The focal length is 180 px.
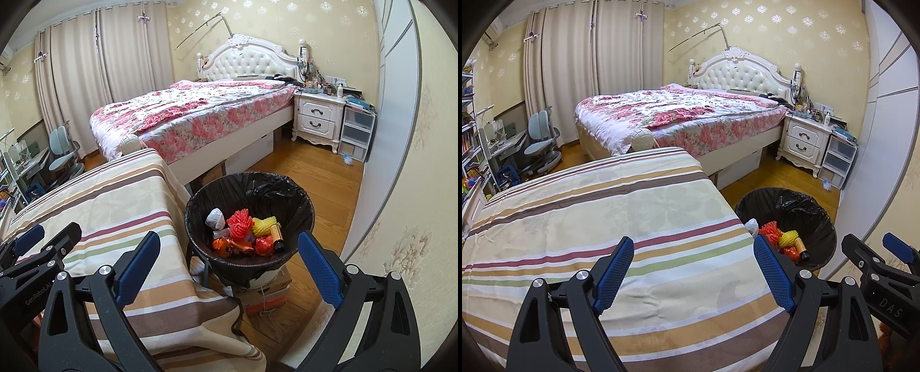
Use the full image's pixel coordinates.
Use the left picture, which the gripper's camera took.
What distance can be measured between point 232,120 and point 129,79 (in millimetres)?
2438

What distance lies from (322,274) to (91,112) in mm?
3130

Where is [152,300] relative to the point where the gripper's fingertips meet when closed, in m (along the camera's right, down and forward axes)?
(-0.092, 0.098, 0.029)

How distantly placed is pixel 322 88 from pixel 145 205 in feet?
6.516

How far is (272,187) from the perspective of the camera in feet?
1.401

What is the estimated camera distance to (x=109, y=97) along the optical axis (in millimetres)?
2086

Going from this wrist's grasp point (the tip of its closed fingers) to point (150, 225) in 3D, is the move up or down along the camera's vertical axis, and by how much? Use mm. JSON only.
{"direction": "down", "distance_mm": 28}

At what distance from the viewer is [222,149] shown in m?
1.112

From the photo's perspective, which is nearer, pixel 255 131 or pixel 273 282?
pixel 273 282

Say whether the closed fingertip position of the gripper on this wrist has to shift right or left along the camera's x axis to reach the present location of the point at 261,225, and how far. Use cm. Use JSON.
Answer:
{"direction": "right", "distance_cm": 7.7}

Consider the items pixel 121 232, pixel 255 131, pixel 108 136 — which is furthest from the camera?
pixel 255 131

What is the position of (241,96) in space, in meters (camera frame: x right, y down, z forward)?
(0.079, -0.609, 1.112)

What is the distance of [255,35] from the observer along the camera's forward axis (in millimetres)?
1711

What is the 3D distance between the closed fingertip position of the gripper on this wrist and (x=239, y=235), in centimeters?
27.8

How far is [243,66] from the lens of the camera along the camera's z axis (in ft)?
6.690

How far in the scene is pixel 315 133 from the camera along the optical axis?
1.596m

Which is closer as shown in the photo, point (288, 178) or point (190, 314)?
point (190, 314)

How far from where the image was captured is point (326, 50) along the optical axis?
1314 mm

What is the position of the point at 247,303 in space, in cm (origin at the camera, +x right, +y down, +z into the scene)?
(6.0, 40.3, 49.9)

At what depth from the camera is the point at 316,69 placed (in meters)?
1.533

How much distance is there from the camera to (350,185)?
3.856 feet

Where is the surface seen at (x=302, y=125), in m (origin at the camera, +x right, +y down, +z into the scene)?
(0.755, -0.616, 1.654)

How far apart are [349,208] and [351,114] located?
3.110 feet

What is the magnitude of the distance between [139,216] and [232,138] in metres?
0.959

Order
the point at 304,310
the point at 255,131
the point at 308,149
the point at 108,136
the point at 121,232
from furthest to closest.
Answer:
1. the point at 308,149
2. the point at 255,131
3. the point at 108,136
4. the point at 304,310
5. the point at 121,232

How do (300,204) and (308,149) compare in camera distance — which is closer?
(300,204)

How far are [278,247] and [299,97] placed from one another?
1643 millimetres
